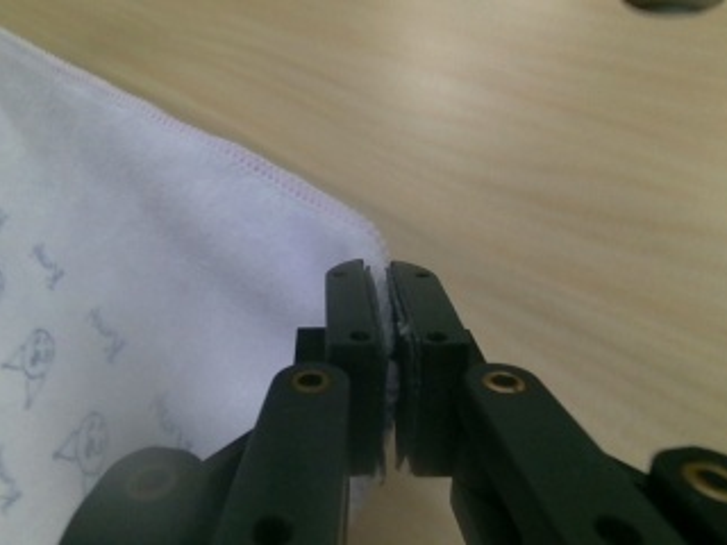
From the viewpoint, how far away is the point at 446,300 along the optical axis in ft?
0.31

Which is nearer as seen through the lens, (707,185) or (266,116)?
(707,185)

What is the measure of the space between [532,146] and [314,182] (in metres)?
0.10

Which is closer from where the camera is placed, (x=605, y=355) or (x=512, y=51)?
(x=605, y=355)

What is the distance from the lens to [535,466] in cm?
5.6

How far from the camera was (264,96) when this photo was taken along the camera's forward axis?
0.28 meters

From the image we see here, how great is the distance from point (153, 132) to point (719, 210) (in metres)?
0.21

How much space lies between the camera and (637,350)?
0.548ft

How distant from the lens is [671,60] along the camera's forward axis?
0.782ft

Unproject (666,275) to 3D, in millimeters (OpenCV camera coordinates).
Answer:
(106, 1, 180)

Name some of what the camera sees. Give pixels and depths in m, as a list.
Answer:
- cloth [80, 262]: 0.184 m

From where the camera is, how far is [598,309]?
0.18 meters

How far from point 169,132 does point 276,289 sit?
2.94 inches

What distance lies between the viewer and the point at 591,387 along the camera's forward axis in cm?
16.3

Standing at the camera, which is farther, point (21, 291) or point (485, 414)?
point (21, 291)

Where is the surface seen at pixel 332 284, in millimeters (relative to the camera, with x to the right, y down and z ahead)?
(-6, 2, 97)

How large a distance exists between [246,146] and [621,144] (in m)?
0.17

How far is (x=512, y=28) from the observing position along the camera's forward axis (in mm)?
273
